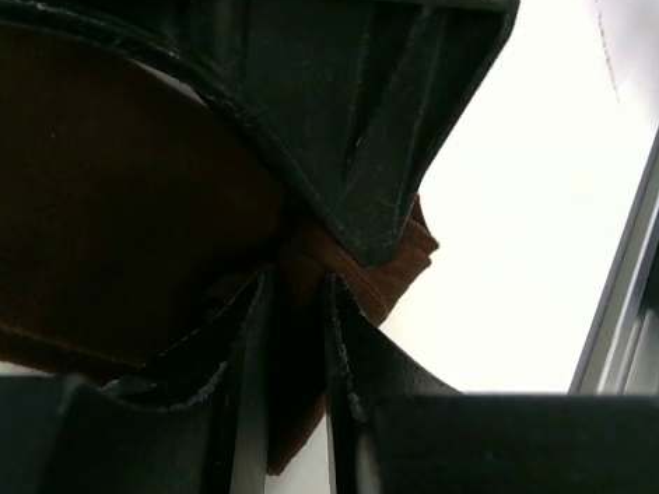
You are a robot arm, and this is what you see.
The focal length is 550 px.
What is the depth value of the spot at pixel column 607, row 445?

3.2 cm

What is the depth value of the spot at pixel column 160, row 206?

15.1 cm

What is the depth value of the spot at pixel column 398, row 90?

11.9 cm

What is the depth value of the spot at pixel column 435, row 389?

8.0 cm

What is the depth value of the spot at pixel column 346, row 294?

12.6 cm

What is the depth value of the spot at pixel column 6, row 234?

13.0 cm

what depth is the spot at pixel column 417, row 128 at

13.0 cm

